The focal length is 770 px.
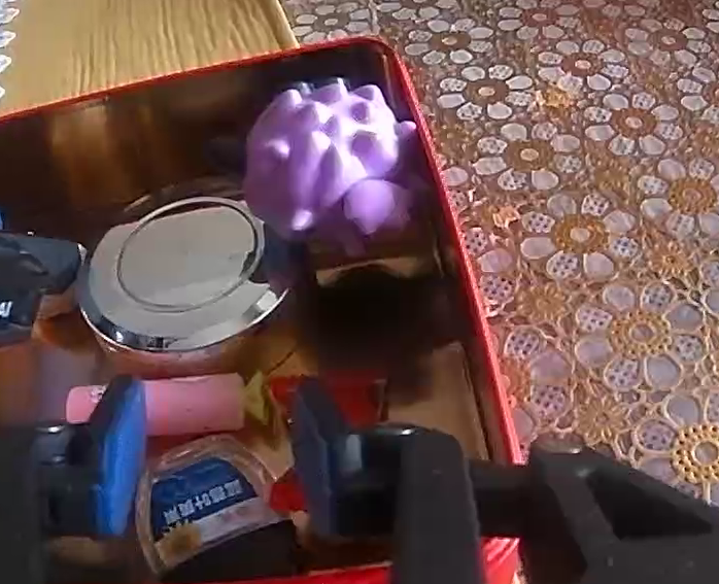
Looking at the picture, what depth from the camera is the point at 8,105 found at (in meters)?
0.380

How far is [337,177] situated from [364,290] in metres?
0.057

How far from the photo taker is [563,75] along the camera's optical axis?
0.327 metres

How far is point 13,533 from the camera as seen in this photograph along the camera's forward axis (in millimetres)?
65

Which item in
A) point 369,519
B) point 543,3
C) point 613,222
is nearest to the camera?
point 369,519

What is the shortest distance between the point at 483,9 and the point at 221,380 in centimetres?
25.1

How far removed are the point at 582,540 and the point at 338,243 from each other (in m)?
0.154

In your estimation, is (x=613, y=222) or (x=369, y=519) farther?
(x=613, y=222)

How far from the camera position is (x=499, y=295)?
255 millimetres

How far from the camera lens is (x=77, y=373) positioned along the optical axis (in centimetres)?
24.9

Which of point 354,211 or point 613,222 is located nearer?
point 354,211

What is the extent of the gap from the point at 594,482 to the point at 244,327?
5.72 inches

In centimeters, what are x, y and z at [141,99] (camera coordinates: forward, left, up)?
(25.5, 7.6, 6.7)

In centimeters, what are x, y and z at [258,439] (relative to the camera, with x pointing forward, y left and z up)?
(20.4, 2.7, -4.0)

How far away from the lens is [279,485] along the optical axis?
0.193 meters

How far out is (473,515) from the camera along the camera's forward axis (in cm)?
7.8

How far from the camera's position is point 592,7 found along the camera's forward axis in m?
0.357

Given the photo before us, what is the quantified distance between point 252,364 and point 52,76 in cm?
25.9

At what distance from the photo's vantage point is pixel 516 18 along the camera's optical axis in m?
0.362

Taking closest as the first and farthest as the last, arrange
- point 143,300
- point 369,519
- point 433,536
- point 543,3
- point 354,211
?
point 433,536 < point 369,519 < point 354,211 < point 143,300 < point 543,3

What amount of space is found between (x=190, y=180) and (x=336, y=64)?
0.242 ft

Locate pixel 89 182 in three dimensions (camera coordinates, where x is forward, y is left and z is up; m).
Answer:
(0.280, 0.104, 0.042)

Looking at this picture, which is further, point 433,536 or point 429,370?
point 429,370
